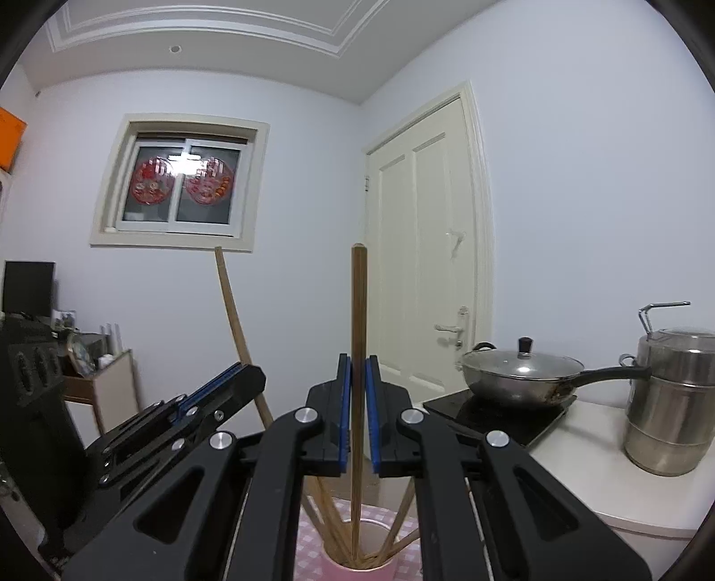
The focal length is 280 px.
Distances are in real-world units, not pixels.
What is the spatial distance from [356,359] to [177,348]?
152.3cm

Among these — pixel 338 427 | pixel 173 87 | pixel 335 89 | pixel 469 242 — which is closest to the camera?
pixel 338 427

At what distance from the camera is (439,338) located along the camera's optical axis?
1.132 metres

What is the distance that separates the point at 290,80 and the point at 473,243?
1.670 meters

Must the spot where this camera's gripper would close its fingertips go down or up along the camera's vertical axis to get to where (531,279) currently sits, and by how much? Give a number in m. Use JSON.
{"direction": "up", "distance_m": 0.079}

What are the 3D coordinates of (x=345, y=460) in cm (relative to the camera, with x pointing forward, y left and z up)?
(6.6, 0.3, -4.6)

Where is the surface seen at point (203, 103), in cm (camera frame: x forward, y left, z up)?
(126.7, 97.5, 121.3)

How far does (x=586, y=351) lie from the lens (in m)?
0.588

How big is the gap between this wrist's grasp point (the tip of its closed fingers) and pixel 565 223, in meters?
0.875

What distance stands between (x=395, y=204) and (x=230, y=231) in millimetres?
952

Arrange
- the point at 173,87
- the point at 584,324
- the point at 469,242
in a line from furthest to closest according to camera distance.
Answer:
the point at 173,87
the point at 469,242
the point at 584,324

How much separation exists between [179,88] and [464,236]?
1.947m

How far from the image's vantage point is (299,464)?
64 mm

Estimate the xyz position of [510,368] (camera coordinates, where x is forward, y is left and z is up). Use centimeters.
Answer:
(48.8, -31.4, -15.4)

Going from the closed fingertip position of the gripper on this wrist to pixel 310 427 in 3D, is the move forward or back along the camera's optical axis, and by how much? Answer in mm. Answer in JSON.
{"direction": "back", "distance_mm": 54}

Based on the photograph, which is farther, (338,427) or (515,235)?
(515,235)

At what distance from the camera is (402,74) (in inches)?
53.74

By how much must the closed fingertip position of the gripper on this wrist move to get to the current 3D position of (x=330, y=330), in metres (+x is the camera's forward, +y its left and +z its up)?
(1.547, 0.158, -0.195)

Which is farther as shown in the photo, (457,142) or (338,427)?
(457,142)

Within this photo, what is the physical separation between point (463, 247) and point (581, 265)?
49.2 cm

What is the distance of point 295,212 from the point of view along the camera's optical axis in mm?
1580

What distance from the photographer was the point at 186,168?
1339 millimetres

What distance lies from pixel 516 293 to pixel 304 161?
1434 millimetres

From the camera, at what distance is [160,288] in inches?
48.33

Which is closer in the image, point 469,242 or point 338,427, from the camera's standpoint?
point 338,427

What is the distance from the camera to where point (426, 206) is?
1233mm

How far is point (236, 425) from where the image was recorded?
1395 millimetres
